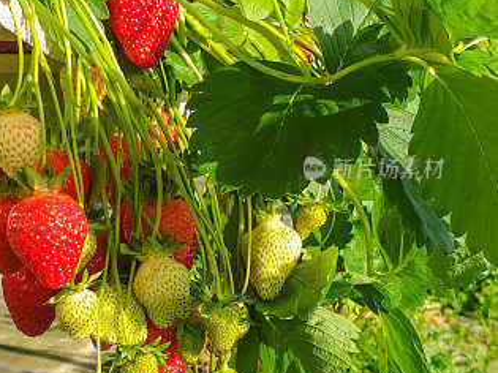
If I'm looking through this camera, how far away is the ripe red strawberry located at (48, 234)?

It's roughly 51.5 centimeters from the lens.

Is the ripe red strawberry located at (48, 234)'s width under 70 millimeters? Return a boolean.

true

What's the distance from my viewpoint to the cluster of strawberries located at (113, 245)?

About 56.1 centimeters.

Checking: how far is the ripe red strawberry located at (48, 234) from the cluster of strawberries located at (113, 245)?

5.1 centimeters

